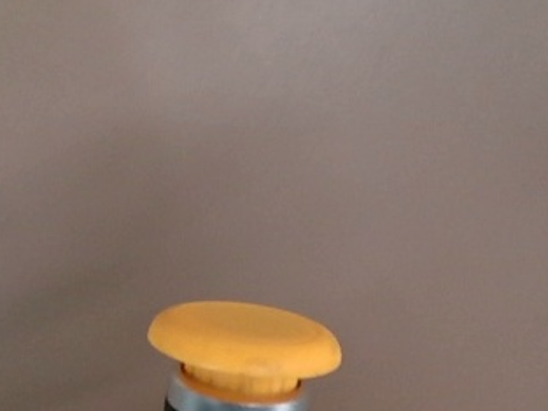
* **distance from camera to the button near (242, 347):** 14.2 centimeters
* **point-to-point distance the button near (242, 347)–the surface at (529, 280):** 38.9 centimeters
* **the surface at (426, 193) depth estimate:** 46.3 centimeters
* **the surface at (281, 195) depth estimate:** 45.6 centimeters
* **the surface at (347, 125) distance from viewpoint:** 45.1 centimeters
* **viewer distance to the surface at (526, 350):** 49.1 centimeters
